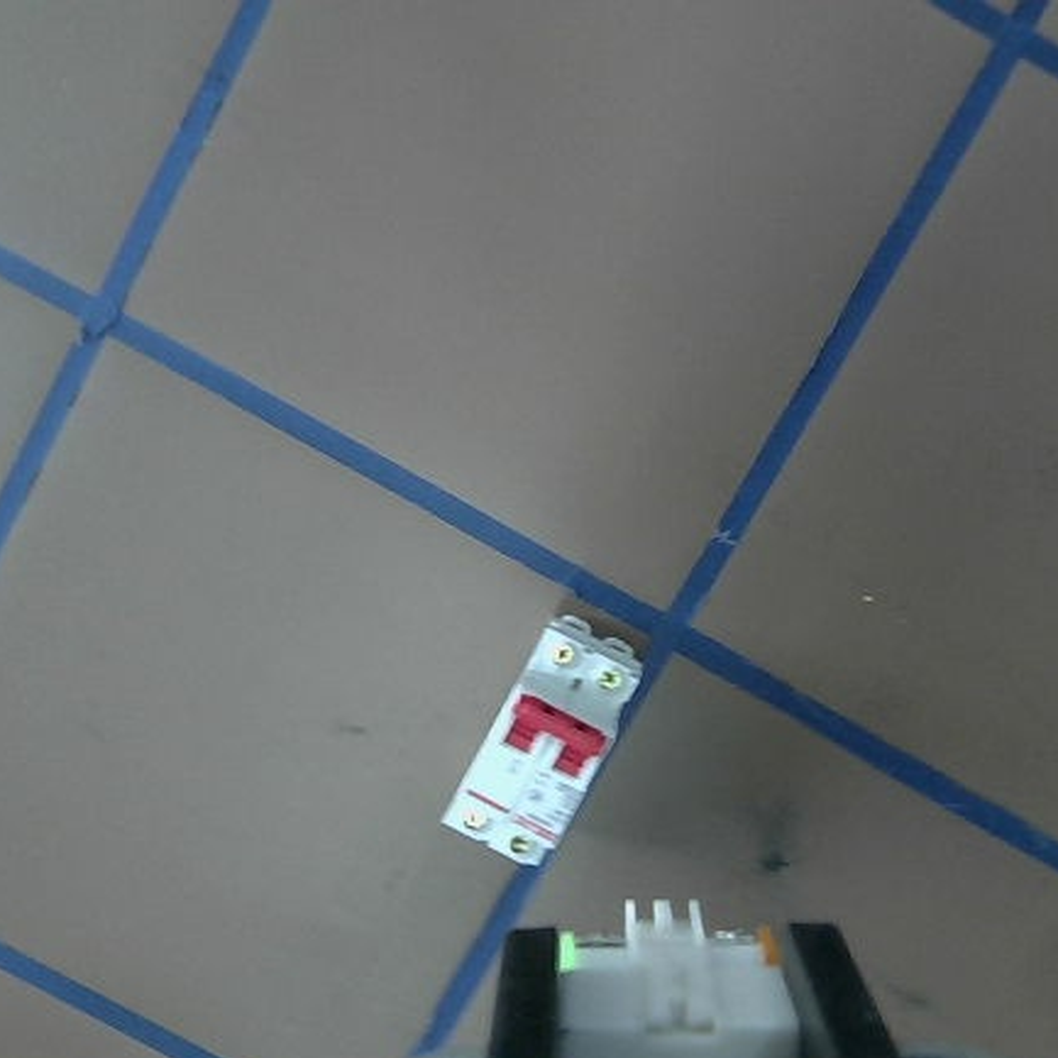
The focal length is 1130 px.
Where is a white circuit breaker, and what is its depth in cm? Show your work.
Location: (548, 770)
Edges: (488, 850), (604, 637)
Span in the image = √((604 − 488)² + (850 − 637)²) = 243 px
Physical span ≈ 8.1 cm
Distance from the camera = focal length × physical span / span in the image = 1130 × 8.1 / 243 = 37.7 cm
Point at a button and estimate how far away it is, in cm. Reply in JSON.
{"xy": [673, 961], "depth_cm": 14.8}
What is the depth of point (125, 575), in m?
0.421
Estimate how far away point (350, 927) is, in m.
0.436
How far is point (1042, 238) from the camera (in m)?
0.400
